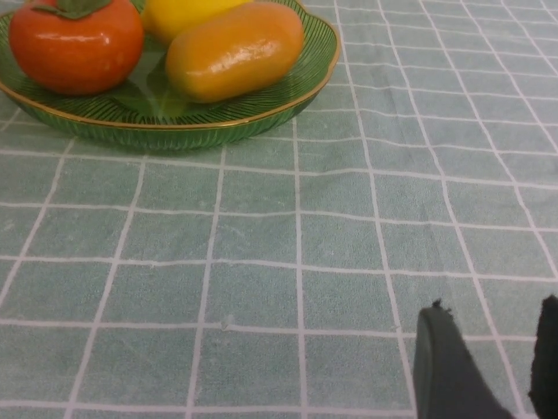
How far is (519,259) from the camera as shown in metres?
0.294

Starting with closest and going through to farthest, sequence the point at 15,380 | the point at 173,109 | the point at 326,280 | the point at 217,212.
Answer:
the point at 15,380 < the point at 326,280 < the point at 217,212 < the point at 173,109

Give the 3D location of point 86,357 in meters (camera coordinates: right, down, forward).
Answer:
(-0.085, 0.066, 0.235)

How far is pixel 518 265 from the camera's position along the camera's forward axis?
0.956 feet

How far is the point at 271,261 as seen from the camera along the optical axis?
282mm

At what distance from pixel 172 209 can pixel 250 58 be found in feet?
0.410

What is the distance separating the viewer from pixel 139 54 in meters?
0.381

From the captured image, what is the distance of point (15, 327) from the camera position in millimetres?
244

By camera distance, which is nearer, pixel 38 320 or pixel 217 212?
pixel 38 320

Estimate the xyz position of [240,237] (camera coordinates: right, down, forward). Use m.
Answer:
(-0.021, 0.015, 0.293)

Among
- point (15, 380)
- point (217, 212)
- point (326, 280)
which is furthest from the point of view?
point (217, 212)

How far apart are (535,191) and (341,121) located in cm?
13.8

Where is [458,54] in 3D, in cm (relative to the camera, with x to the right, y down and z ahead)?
(16.1, -13.8, 47.2)

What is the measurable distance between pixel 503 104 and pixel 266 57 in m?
0.192

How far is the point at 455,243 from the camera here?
30.1 cm

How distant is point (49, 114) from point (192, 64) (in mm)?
98

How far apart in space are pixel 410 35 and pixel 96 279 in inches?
14.57

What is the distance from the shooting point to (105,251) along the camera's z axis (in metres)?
0.281

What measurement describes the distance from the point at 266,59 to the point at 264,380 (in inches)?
8.91

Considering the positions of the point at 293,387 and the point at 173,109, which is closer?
the point at 293,387

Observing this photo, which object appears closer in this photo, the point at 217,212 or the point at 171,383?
the point at 171,383

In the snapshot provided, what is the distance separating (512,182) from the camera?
0.344 metres

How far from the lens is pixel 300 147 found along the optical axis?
0.357 m
